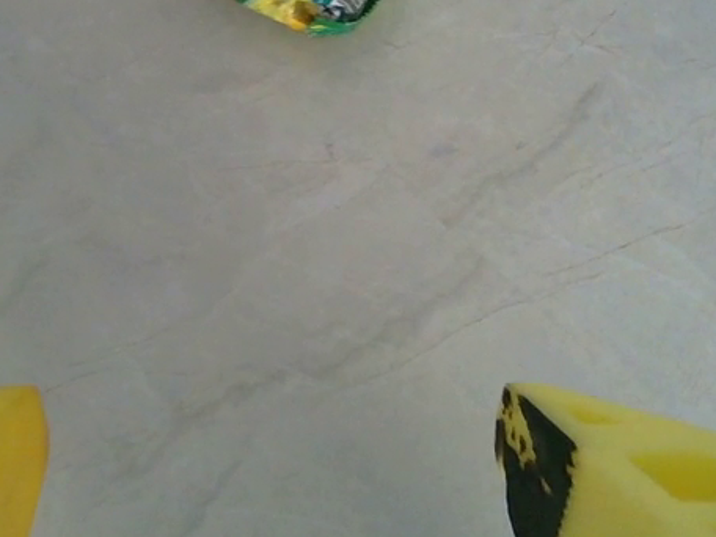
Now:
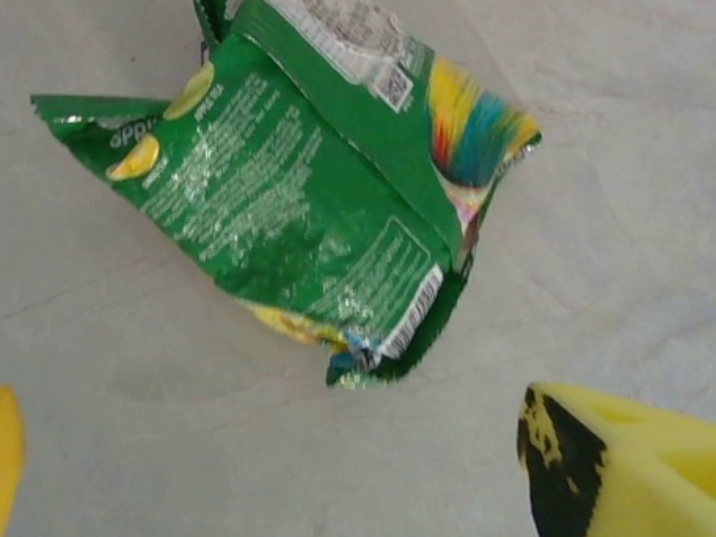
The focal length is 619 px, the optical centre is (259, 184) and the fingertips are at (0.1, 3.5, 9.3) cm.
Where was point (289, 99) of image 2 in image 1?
out of view
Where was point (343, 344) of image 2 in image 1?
[315, 12]
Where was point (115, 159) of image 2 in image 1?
out of view
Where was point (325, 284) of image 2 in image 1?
out of view
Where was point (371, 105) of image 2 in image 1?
out of view
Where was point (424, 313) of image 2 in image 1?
out of view
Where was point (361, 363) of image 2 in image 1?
[328, 18]
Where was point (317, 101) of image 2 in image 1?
out of view
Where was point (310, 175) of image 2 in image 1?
out of view
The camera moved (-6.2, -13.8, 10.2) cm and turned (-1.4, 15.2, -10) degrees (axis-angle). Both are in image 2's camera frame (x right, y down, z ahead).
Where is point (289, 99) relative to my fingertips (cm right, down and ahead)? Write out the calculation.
Match in image 1: out of view, so can't triangulate
Estimated depth ≈ 16.1 cm
Right of the camera = (x - centre x) * depth / focal length = (289 - 259) * 16.1 / 619 = 0.8 cm
Down from the camera = (y - centre y) * depth / focal length = (99 - 184) * 16.1 / 619 = -2.2 cm
Offset = (right, down, depth) - fingertips = (0.8, -2.2, 16.1) - (0.1, 3.5, 9.3) = (0.7, -5.7, 6.8) cm
Between the fingers? no
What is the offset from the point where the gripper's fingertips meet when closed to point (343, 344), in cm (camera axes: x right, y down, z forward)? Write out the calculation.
Match in image 1: (315, 12)
Lens distortion: small
Without the rotation = (315, 12) rotated by (1.4, -15.2, 10) degrees = (181, -7)
Parallax in y = -7 - 344 = -351 px
Pixels from centre = -7 - 184 = -191 px
Depth = (focal length * move down - pixels from centre * move ahead) / parallax = (619 * (-13.8) - (-191) * 10.2) / (-351) = (-8542.2 - (-1948.2)) / (-351) = -6594 / (-351) = 18.8 cm
Right of the camera = (x - centre x) * depth / focal length = (343 - 259) * 18.8 / 619 = 2.6 cm
Down from the camera = (y - centre y) * depth / focal length = (344 - 184) * 18.8 / 619 = 4.9 cm
Offset = (right, down, depth) - fingertips = (2.6, 4.9, 18.8) - (0.1, 3.5, 9.3) = (2.5, 1.4, 9.5) cm
Between the fingers? no
